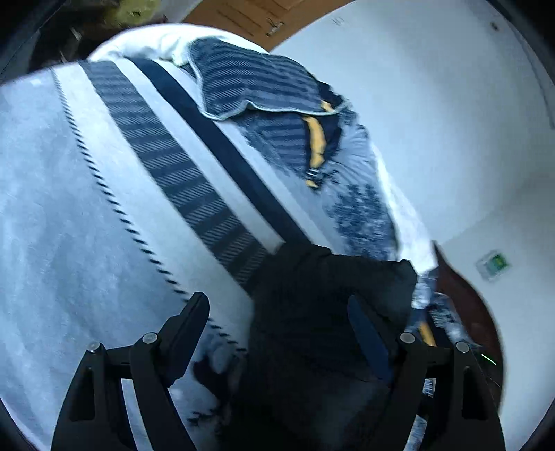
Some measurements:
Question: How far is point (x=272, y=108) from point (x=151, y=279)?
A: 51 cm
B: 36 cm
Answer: A

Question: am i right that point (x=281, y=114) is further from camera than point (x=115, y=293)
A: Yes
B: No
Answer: A

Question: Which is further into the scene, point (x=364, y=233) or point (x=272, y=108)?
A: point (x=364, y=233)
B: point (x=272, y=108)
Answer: A

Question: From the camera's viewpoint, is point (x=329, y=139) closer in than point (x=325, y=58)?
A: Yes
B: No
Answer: A

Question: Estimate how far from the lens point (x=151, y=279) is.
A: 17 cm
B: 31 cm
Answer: A

